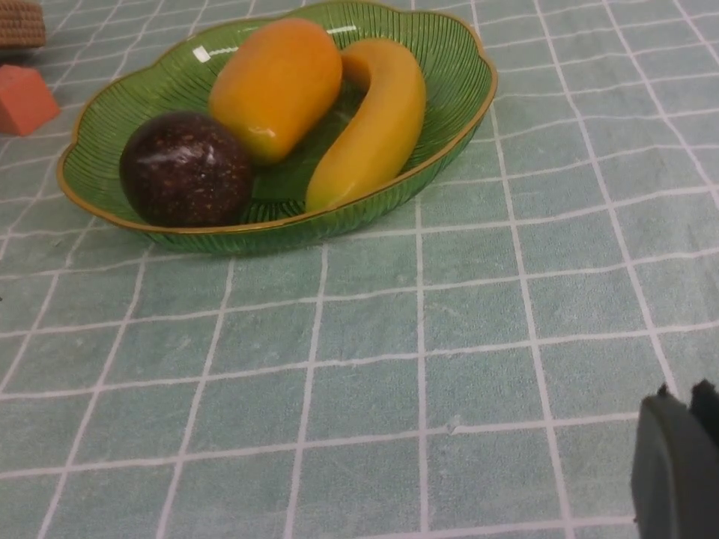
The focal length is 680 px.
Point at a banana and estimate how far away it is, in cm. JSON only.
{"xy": [369, 152], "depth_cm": 33.7}
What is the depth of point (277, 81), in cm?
37.9
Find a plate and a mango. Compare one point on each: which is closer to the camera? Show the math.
Plate: pixel (169, 87), depth ≈ 44.9 cm
Mango: pixel (275, 87), depth ≈ 37.7 cm
Depths: 37.7 < 44.9
Answer: mango
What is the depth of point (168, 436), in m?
0.277
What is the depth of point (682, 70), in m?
0.424
